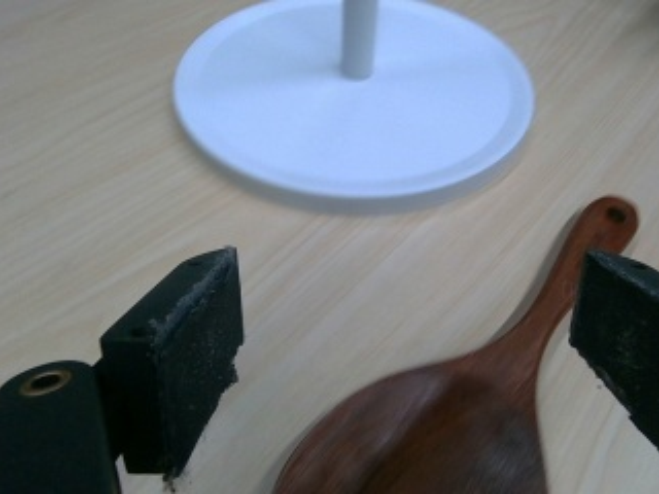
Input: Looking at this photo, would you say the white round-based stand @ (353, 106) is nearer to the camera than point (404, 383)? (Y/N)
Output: N
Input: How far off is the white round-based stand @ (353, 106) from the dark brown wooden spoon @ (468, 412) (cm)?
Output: 17.2
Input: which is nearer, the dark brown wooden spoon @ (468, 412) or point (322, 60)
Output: dark brown wooden spoon @ (468, 412)
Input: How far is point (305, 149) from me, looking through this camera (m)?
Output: 0.228
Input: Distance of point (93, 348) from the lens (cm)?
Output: 17.7
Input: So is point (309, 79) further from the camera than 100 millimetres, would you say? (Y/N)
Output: Y
